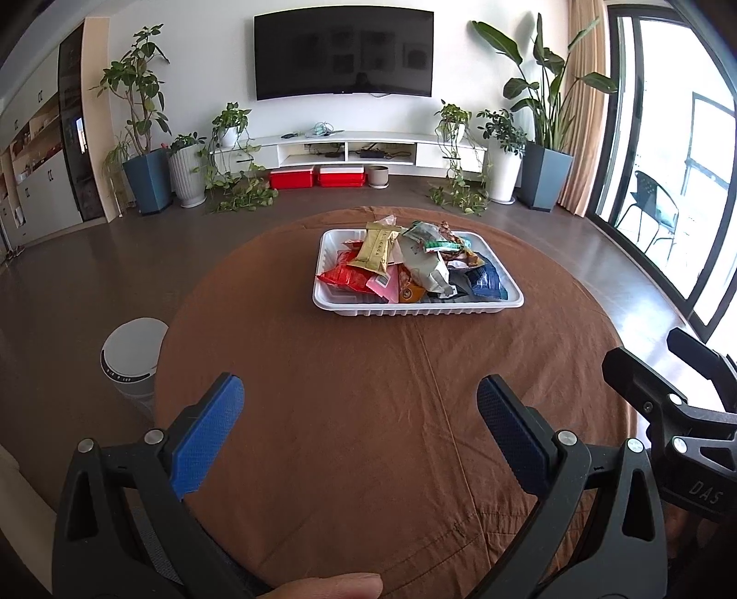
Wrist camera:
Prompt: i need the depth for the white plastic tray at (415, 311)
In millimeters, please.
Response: 346 millimeters from the camera.

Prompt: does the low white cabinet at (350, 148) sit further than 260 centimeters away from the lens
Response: no

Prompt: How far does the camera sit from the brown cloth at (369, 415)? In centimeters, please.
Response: I'd say 25 centimeters.

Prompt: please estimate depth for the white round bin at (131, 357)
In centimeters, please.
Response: Close to 48 centimeters.

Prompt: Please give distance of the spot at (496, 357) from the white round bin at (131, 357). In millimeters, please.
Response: Straight line: 694 millimeters.

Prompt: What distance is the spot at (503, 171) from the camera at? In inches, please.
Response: About 72 inches from the camera.

